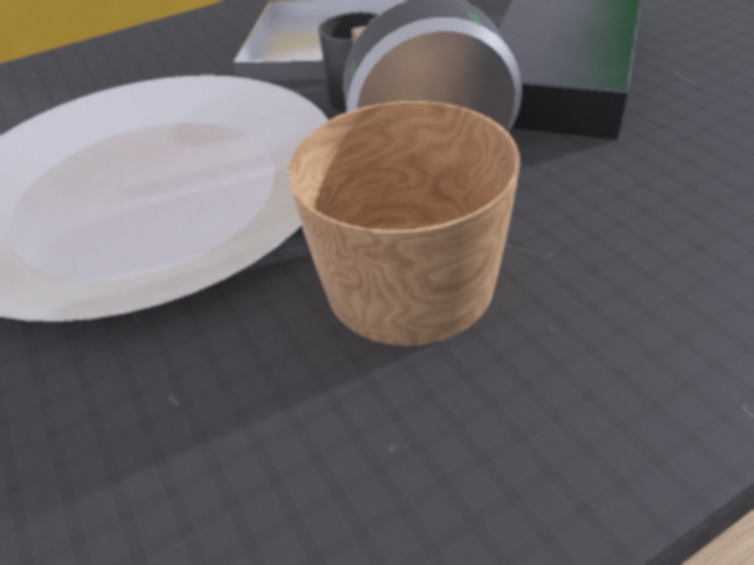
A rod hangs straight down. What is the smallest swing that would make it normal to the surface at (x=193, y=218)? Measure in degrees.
0 deg.
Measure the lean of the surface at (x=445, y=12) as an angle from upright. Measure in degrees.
81 deg.
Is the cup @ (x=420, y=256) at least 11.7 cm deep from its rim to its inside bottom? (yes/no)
No.
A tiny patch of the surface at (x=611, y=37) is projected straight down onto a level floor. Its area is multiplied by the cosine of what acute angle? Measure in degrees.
0 deg.
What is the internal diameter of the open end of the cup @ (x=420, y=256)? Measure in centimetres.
8.4 cm.
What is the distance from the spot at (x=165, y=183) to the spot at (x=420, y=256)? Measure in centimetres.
19.2 cm.
